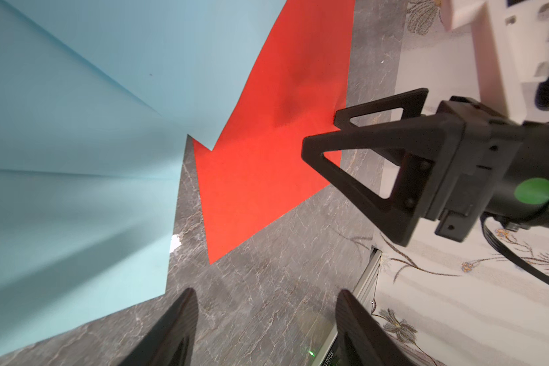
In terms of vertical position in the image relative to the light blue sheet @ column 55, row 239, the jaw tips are further down.
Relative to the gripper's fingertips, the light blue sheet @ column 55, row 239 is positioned 2.9 inches left, 1.3 inches up and 0.0 inches back.
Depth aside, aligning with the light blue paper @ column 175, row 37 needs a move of 1.5 inches left and 3.7 inches up.
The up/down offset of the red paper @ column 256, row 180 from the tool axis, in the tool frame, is 0.6 inches up.
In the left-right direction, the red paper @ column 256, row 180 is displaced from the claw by 0.2 inches left.
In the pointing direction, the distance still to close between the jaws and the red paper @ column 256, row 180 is 3.0 inches.
